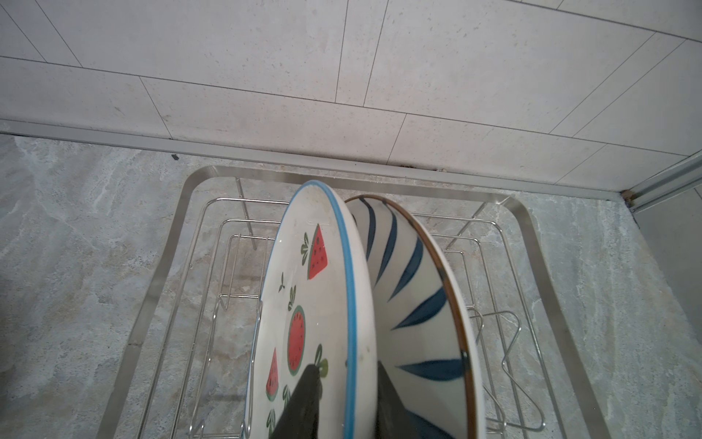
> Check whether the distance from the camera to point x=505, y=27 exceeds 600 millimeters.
nope
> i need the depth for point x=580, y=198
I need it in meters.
Estimated at 0.411 meters.
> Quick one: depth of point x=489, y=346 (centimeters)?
Estimated at 28.9 centimeters.
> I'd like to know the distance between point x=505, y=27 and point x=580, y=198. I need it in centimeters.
approx 31.8 centimeters
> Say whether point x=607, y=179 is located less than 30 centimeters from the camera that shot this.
nope
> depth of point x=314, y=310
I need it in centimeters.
About 14.8 centimeters.
